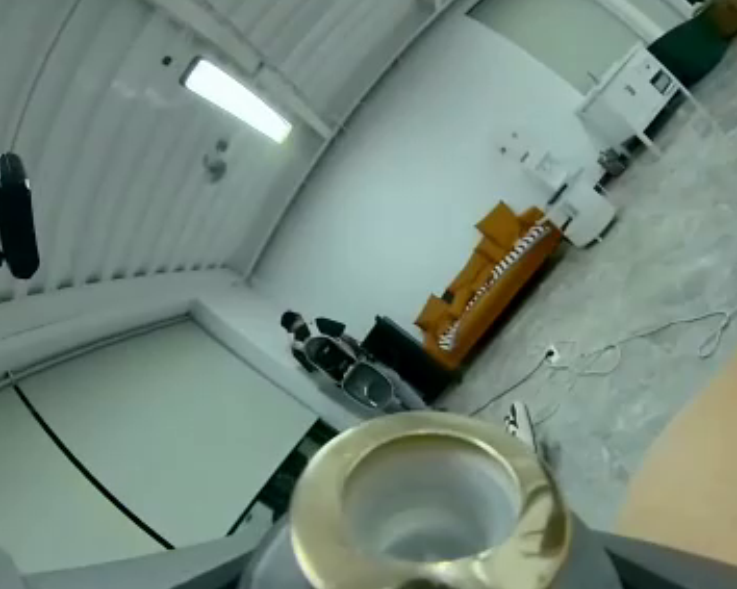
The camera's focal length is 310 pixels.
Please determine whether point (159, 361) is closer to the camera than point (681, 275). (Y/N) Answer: N
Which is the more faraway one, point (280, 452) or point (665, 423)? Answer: Point (280, 452).
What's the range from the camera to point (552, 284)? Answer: 2.37m.
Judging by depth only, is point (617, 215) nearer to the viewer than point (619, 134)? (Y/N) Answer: Y
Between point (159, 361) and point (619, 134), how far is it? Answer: About 4.75m, straight-line.
